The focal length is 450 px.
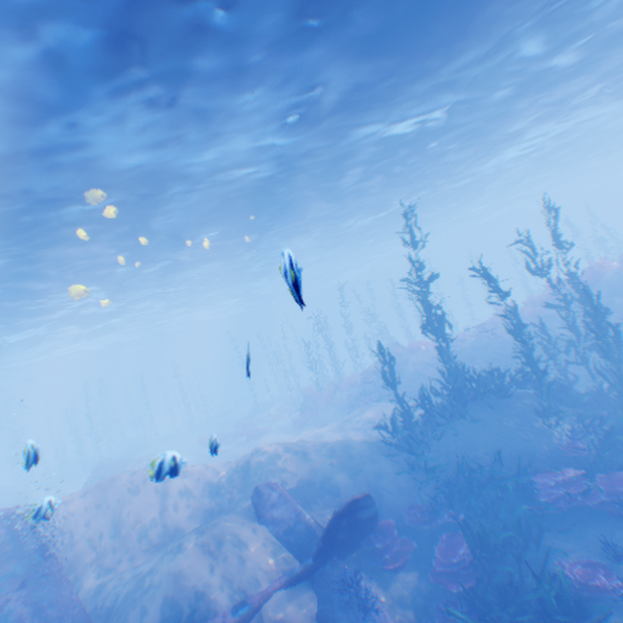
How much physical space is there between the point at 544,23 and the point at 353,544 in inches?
643

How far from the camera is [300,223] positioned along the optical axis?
97.7 ft

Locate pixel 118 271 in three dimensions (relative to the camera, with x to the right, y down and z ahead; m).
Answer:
(-11.51, -2.46, 25.99)

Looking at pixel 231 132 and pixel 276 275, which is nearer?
pixel 231 132

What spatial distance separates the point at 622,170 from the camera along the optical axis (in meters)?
63.9

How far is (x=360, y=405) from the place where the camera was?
81.7 ft

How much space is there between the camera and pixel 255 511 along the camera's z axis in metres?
11.9

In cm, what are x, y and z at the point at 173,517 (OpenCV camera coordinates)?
(-434, 633, 1429)

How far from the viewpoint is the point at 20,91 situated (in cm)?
901

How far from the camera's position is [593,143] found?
3739cm

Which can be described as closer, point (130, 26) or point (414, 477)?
point (130, 26)

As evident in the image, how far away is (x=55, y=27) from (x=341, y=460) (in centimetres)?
1333

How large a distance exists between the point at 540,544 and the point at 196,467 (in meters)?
10.4

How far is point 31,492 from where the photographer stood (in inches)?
1585

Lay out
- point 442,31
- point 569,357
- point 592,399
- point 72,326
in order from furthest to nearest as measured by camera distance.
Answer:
point 72,326
point 569,357
point 592,399
point 442,31

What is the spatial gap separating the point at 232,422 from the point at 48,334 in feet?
59.4

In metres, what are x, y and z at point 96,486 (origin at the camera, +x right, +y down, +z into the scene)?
(-7.23, 5.80, 15.16)

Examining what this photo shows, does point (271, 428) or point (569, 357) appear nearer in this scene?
point (569, 357)

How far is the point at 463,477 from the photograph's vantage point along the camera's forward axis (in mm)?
12790

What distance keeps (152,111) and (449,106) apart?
12576mm

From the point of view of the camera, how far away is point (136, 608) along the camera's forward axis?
33.4 feet

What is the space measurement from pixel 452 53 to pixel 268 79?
6306 millimetres

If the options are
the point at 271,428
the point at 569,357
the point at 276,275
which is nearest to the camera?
the point at 569,357
